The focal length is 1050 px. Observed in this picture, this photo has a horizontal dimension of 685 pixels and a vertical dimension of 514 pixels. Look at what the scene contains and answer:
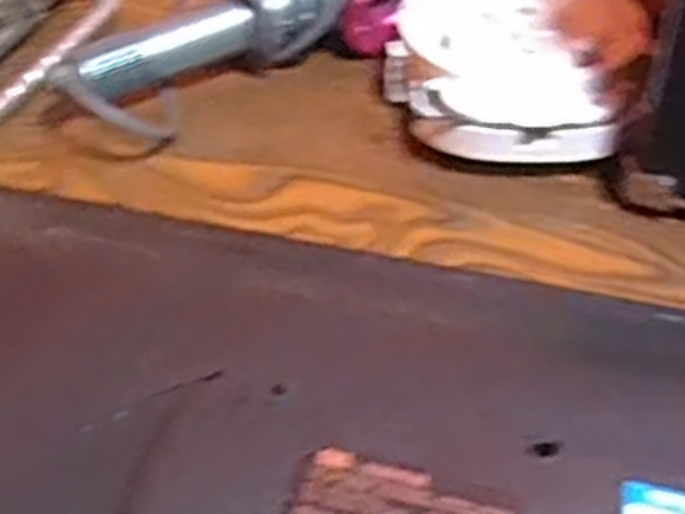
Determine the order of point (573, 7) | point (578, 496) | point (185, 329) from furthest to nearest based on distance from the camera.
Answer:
1. point (573, 7)
2. point (185, 329)
3. point (578, 496)

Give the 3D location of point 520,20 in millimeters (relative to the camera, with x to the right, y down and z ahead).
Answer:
(102, -139, 627)

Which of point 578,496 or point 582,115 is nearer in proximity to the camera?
point 578,496

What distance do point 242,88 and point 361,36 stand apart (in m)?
0.084

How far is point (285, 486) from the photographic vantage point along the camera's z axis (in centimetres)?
38.2

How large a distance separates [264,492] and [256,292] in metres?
0.132

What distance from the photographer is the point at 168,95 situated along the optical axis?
675mm

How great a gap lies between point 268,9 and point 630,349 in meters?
0.302

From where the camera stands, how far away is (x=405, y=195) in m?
0.621

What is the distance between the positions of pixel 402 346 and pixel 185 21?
278mm

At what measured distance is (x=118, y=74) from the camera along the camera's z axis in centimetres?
61.2

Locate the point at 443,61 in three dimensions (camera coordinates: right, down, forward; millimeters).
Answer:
(56, -111, 603)

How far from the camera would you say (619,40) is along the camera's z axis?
24.05 inches

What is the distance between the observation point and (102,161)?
2.029 ft

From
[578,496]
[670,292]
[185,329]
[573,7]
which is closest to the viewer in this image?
[578,496]

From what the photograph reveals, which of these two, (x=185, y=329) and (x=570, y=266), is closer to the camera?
(x=185, y=329)

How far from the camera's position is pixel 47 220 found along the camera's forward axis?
0.530 meters

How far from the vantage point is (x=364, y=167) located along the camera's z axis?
633 mm

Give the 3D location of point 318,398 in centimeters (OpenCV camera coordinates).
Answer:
(-1.0, 5.6, 42.0)

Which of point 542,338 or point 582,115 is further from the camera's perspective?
point 582,115

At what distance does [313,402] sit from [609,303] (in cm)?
18.6

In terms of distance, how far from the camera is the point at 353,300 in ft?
1.633

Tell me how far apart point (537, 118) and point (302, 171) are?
0.134m
